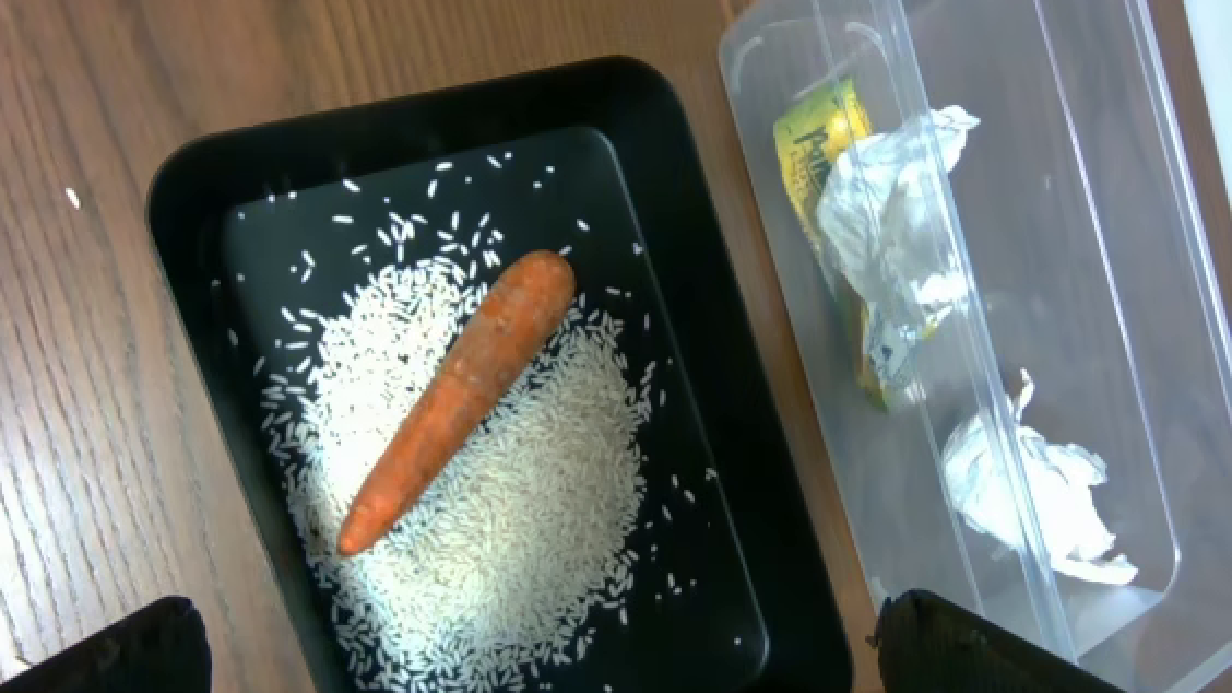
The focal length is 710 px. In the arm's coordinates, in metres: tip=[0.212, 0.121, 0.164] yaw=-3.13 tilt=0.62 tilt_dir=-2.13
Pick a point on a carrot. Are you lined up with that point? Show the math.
Carrot: pixel (512, 326)
Where the gripper would land if lowered straight down: (368, 504)
Error right in the image: about 0.047 m
Error up in the image: about 0.062 m
Image right, in the arm's axes = (cos(yaw), sin(yaw)) = (cos(-3.13), sin(-3.13)) = (-1.000, -0.012)
Image up, in the arm's axes = (-sin(yaw), cos(yaw)) = (0.012, -1.000)
Move = error right * image right + error up * image up = 0.047 * (-1.000, -0.012) + 0.062 * (0.012, -1.000) = (-0.046, -0.063) m
Goal = tip + move = (0.212, 0.121) + (-0.046, -0.063) = (0.166, 0.058) m
Length of the move = sqrt((-0.046)^2 + (-0.063)^2) = 0.078 m
Lined up (within 0.02 m)? 0.078 >= 0.02, so no
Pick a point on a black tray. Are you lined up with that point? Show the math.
Black tray: pixel (724, 663)
Where the gripper would land if lowered straight down: (368, 504)
Error right in the image: about 0.153 m
Error up in the image: about -0.073 m
Image right, in the arm's axes = (cos(yaw), sin(yaw)) = (cos(-3.13), sin(-3.13)) = (-1.000, -0.012)
Image up, in the arm's axes = (-sin(yaw), cos(yaw)) = (0.012, -1.000)
Move = error right * image right + error up * image up = 0.153 * (-1.000, -0.012) + (-0.073) * (0.012, -1.000) = (-0.154, 0.071) m
Goal = tip + move = (0.212, 0.121) + (-0.154, 0.071) = (0.058, 0.192) m
Length of the move = sqrt((-0.154)^2 + 0.071^2) = 0.170 m
Lined up (within 0.02 m)? 0.170 >= 0.02, so no
